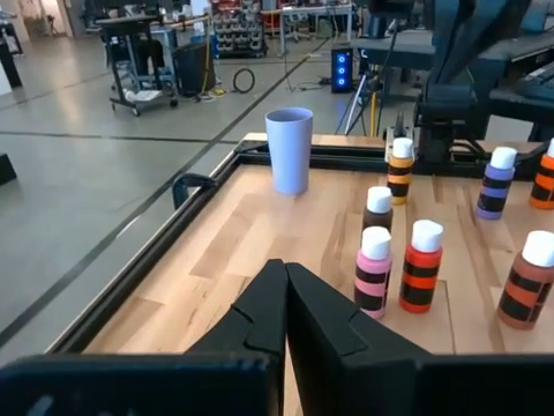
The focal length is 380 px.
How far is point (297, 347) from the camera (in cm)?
8.9
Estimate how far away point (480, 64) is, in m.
0.83
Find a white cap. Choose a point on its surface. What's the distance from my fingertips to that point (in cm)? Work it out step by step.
Where the fingertips would meet: at (285, 276), depth ~ 11.0 cm
White cap: at (545, 243), depth ~ 32.4 cm
Ahead = object depth - fingertip depth = 32.4 - 11.0 = 21.4 cm
Right of the fingertips ~ 24.8 cm
Down from the fingertips ~ 0.9 cm
Total distance = sqrt(ahead**2 + right**2 + down**2) = sqrt(21.4**2 + 24.8**2 + 0.9**2) = 32.8 cm
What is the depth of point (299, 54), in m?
5.36
